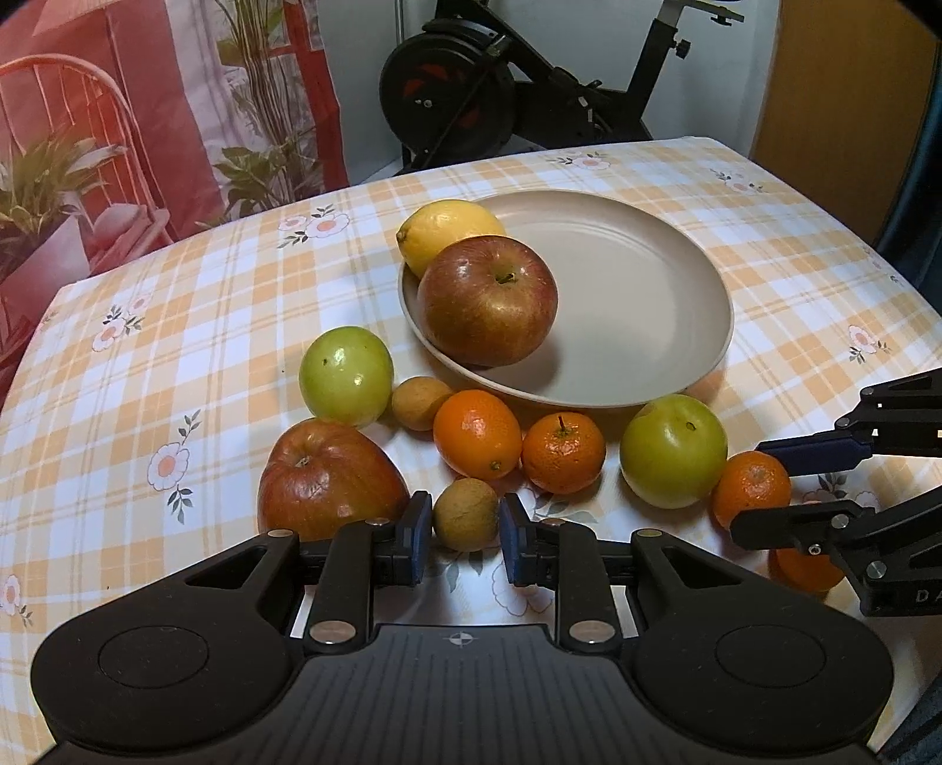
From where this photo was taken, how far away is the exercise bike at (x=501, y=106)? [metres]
1.050 m.
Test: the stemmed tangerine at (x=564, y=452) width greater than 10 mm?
Yep.
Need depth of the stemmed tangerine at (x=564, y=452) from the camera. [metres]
0.172 m.
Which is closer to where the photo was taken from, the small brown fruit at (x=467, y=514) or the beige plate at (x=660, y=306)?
The small brown fruit.
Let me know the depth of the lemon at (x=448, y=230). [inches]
8.6 in.
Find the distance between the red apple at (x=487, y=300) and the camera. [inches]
7.1 in.
